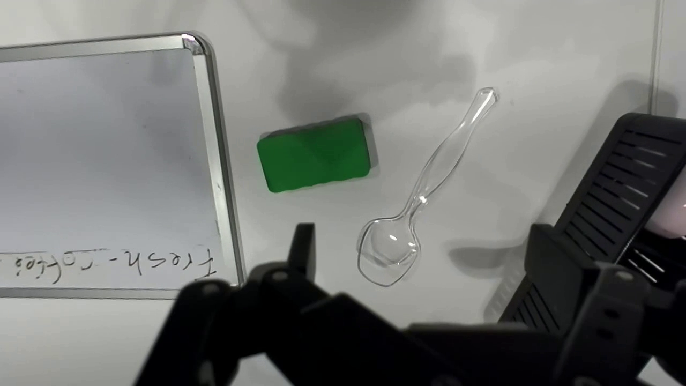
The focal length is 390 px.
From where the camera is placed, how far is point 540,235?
150mm

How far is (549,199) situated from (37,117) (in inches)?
20.83

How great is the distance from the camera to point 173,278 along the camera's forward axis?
0.449 m

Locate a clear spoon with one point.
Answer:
[415,208]

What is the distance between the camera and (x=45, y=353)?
511 millimetres

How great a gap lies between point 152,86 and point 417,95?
0.855 feet

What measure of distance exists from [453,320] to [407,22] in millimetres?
307

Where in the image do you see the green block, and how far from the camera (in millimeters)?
(314,156), 377 millimeters

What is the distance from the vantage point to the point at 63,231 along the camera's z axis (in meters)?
0.451

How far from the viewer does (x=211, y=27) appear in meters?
0.372

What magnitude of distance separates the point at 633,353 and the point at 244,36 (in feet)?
1.232

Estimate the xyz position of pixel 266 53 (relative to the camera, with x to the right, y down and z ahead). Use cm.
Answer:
(-7.5, -13.4, 37.3)

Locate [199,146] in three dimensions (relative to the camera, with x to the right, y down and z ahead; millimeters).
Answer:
(-149, -49, 402)

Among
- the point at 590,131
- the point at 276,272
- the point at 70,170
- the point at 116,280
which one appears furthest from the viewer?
the point at 116,280

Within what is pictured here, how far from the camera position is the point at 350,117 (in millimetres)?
381

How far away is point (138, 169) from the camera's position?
1.369 ft

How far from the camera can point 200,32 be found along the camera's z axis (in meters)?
0.374

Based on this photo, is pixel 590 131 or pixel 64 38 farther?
pixel 64 38

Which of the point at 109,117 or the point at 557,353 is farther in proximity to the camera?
the point at 109,117
